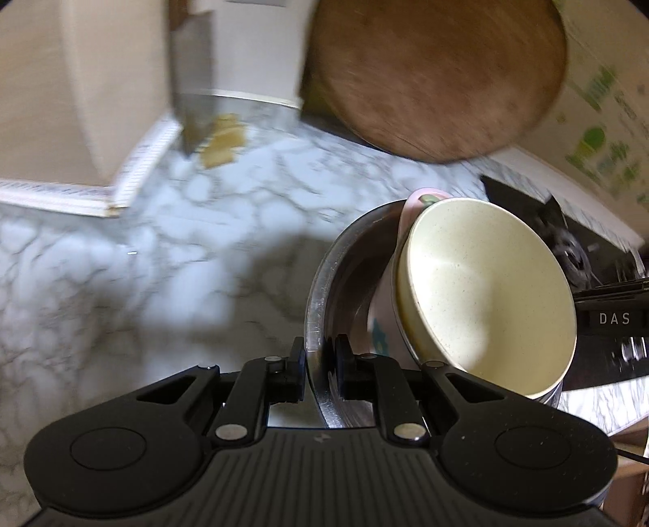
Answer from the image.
From this vantage point, how far off is the steel bowl seen at (325, 292)? In cm, please.
14.4cm
Let me check the distance from the steel bowl seen at (325, 292) to the cream bowl seen at (487, 292). In cm, please.
10.3cm
Is the cream bowl seen at (487, 292) less than 38cm out from the lens? (yes/no)
yes
Which of the surface at (447, 27) and the surface at (333, 146) is at the front, depth-wise?
the surface at (447, 27)
Where along the depth axis is the surface at (233, 476), counting from the camera? In cm, please.
4.6cm
Where along the depth axis is the round wooden board seen at (434, 73), counting from the camera? In cm, please.
32.8cm
